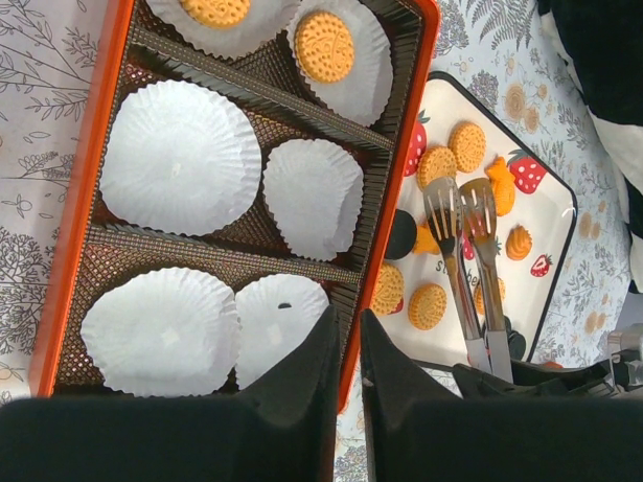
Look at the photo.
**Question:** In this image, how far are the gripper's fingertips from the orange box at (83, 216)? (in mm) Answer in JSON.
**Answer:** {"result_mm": 151}

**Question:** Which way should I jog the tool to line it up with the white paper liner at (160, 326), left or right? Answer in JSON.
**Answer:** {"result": "left"}

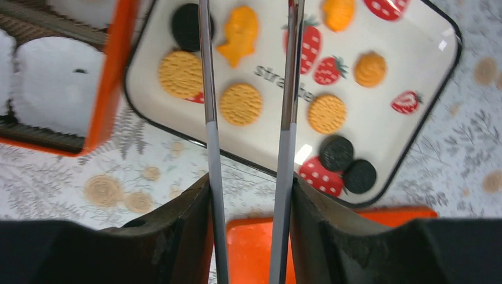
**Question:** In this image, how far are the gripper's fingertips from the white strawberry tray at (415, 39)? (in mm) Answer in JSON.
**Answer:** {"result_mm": 307}

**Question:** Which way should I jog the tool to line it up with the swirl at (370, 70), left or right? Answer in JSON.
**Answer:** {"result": "right"}

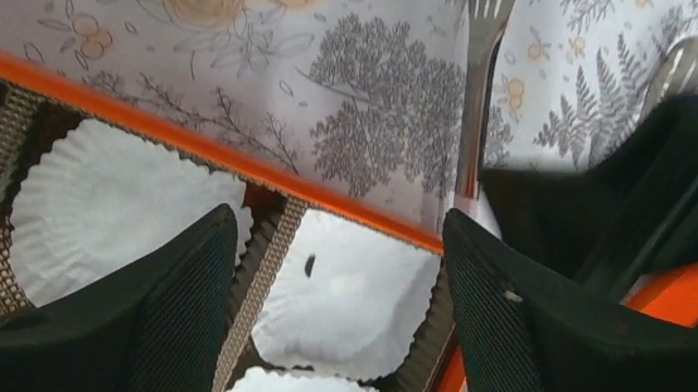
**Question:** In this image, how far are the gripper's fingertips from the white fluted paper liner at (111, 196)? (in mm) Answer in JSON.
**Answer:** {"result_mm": 125}

